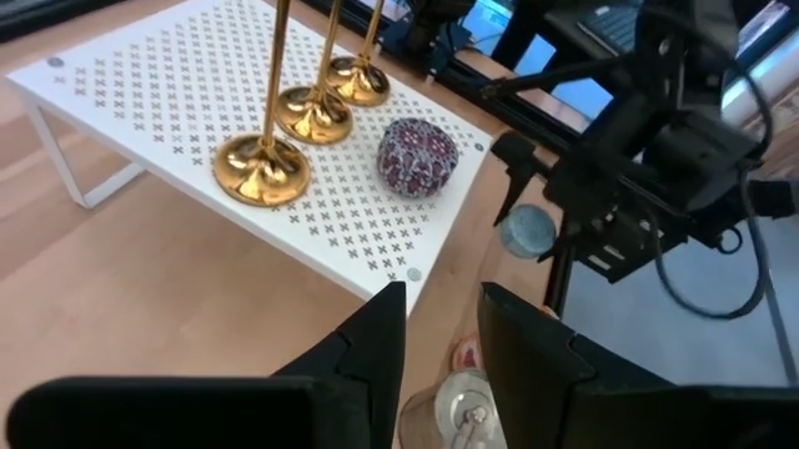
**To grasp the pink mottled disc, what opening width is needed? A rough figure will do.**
About 0.06 meters across.

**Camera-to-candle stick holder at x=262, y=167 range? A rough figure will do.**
That's 0.28 meters.

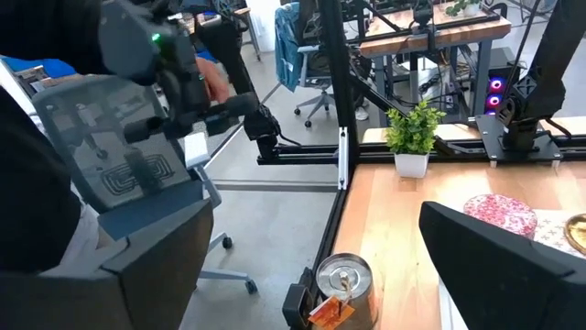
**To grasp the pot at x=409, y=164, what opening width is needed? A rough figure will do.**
About 0.06 meters across.

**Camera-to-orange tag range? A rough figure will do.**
That's 0.37 meters.

